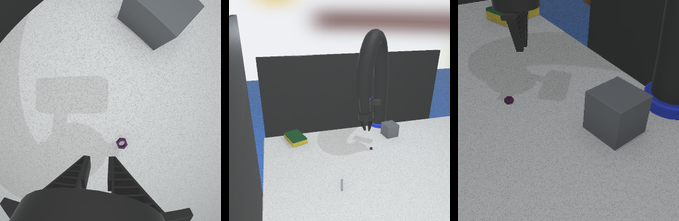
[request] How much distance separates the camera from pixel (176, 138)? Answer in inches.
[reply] 7.8 inches
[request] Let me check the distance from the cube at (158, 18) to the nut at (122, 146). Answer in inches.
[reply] 6.1 inches
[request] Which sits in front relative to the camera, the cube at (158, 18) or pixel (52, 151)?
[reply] the cube at (158, 18)
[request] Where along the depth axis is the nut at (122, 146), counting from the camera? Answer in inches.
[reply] 7.5 inches
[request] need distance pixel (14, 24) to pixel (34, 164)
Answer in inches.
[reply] 22.4 inches
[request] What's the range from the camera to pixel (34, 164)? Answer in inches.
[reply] 7.4 inches
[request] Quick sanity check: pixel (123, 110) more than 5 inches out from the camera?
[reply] yes
